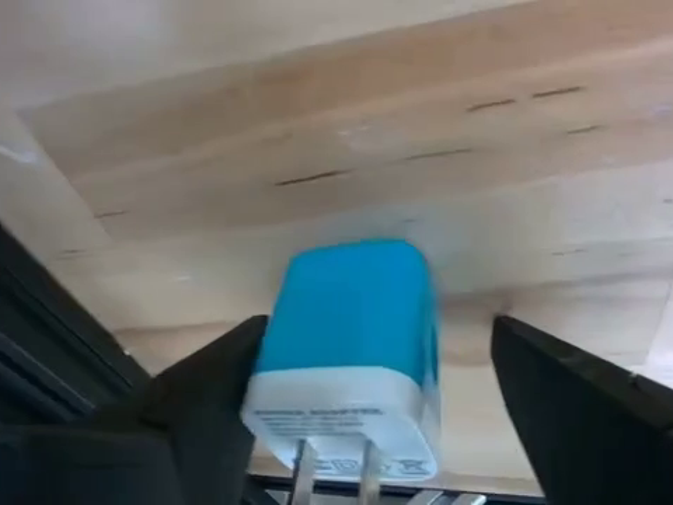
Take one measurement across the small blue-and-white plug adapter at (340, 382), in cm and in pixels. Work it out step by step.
Real size ~ 4.8 cm
Endpoints: (340, 246), (340, 479)
Size in the image = 479 - 246 = 233 px
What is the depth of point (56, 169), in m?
0.096
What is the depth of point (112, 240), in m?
0.112
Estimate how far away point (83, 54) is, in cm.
8.2
